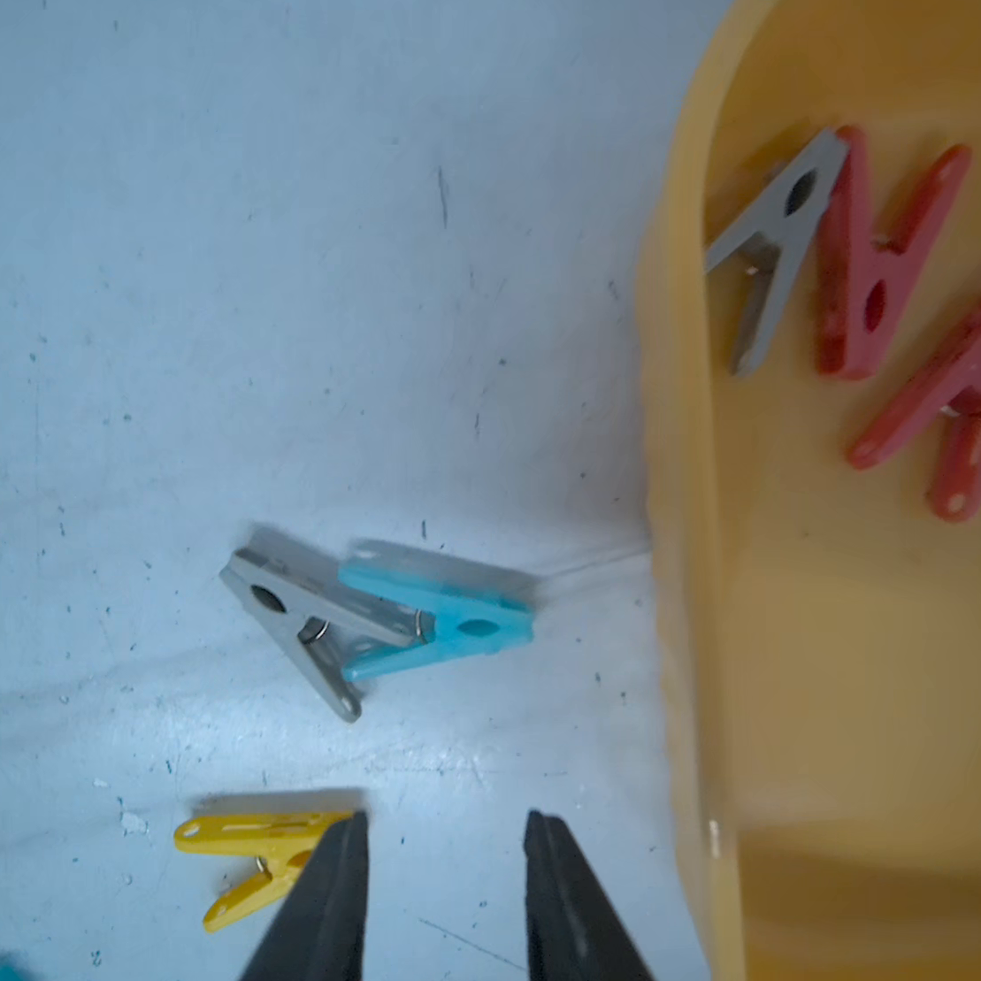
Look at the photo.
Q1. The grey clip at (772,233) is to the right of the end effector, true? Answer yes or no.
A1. yes

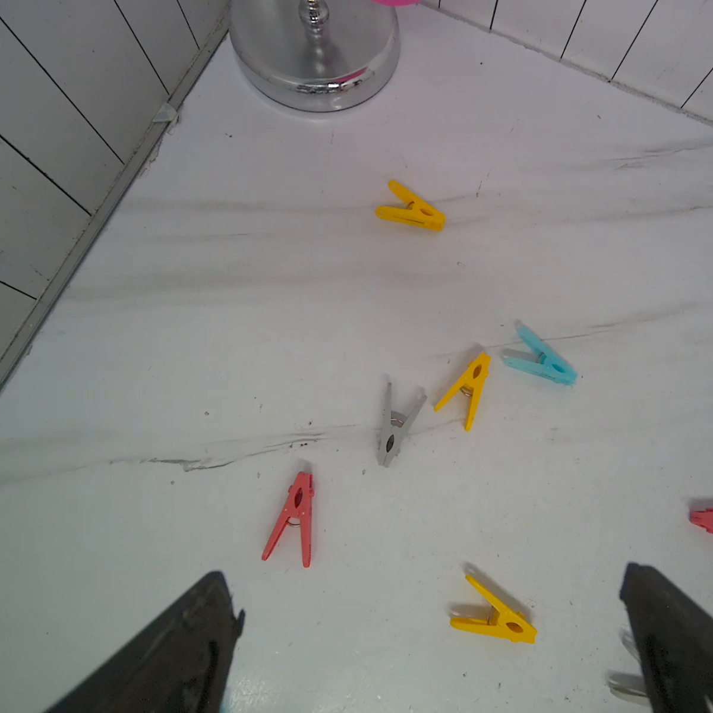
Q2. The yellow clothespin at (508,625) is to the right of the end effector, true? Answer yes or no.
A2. yes

